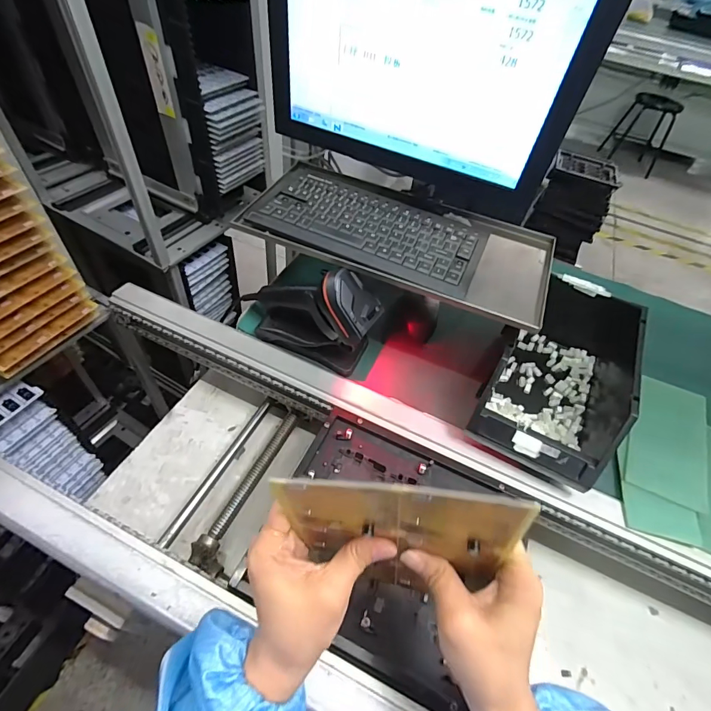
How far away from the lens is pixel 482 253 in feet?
1.723

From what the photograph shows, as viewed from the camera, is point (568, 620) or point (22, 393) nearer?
point (568, 620)

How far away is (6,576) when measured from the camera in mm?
843

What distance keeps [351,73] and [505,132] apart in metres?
0.186

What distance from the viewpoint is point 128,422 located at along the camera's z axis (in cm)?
111.1

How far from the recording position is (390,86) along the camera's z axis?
1.474 feet

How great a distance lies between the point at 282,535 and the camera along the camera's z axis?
270mm

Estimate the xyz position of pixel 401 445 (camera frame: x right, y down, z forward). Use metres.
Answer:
(0.059, 0.114, 0.507)

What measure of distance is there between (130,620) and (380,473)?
351 mm

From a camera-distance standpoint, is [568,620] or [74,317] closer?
[568,620]

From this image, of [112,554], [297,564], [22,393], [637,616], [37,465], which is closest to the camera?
[297,564]

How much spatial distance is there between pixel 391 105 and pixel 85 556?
0.580 meters

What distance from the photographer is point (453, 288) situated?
0.473 meters

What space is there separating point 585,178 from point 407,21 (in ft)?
4.740

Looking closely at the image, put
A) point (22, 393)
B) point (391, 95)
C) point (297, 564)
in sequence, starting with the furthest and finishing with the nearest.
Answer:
point (22, 393)
point (391, 95)
point (297, 564)

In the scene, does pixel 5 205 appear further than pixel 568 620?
No

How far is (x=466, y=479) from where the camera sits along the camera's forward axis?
1.627ft

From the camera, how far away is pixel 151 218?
0.638m

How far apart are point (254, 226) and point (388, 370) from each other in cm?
26.7

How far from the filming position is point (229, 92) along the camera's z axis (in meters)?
0.648

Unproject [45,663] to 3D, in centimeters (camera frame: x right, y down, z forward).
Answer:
(-62.7, 62.2, 80.9)

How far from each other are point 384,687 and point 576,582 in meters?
0.309

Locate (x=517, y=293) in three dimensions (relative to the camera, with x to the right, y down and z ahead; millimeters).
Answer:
(198, -77, 491)
